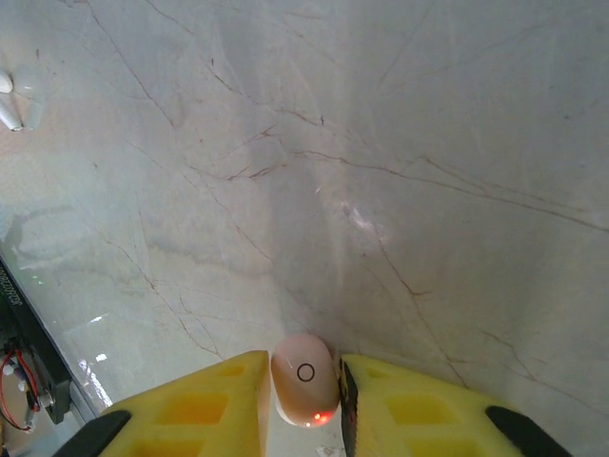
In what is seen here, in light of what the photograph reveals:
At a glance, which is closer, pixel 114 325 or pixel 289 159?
pixel 289 159

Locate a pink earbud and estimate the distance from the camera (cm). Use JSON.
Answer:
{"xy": [304, 376], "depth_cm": 8.7}

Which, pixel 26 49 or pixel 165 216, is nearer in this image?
pixel 165 216

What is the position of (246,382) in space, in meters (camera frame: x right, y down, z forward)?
(-0.010, 0.030, 0.073)

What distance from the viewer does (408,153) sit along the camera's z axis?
6.9cm

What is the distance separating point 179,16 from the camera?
0.324 ft

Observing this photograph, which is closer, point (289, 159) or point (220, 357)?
point (289, 159)

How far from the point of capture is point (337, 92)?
7.5cm

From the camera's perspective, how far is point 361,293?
8.4 cm

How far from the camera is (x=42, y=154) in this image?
189 mm

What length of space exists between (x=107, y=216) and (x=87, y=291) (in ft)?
0.21

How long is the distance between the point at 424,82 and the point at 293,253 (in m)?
0.05

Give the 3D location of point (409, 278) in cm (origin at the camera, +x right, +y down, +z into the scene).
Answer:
(2.2, 1.0, 7.5)

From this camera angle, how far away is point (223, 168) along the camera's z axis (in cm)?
10.3

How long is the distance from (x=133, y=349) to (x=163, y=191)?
0.09 meters

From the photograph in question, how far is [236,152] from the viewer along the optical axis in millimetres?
98

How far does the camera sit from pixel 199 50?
0.319 feet

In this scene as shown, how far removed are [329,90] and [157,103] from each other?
0.210 feet
